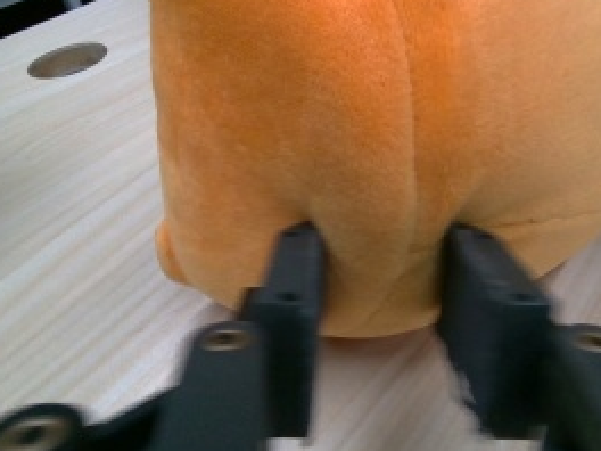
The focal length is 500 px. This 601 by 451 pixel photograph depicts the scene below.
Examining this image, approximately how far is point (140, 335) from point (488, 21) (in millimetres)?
133

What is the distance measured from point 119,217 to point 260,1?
145 mm

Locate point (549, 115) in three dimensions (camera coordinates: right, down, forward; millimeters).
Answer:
(53, -24, 102)

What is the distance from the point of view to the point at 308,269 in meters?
0.082

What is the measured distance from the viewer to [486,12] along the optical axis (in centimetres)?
9.4

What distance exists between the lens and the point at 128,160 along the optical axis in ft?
0.771

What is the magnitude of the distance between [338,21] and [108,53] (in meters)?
0.293

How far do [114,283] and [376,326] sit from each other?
0.360 ft

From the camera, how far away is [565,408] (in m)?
0.058

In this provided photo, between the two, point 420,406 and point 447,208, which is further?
point 420,406

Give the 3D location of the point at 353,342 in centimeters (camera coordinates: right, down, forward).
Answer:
(1.6, 3.5, 14.6)

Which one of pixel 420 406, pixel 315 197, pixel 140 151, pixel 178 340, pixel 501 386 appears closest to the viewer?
pixel 501 386

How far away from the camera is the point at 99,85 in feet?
0.977

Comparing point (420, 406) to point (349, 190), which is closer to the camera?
point (349, 190)

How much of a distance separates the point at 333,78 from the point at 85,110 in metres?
0.234

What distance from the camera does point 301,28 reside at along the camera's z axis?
0.079 meters

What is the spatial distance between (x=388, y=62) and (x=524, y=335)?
0.047 m

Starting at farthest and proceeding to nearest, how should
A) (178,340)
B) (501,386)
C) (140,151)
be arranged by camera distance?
(140,151)
(178,340)
(501,386)

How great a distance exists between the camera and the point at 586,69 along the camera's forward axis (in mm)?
103

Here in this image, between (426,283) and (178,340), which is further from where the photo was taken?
(178,340)

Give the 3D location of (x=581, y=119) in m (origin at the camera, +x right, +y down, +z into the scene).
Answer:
(0.063, -0.024, 0.105)

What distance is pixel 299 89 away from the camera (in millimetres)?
88

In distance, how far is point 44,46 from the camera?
0.356 m
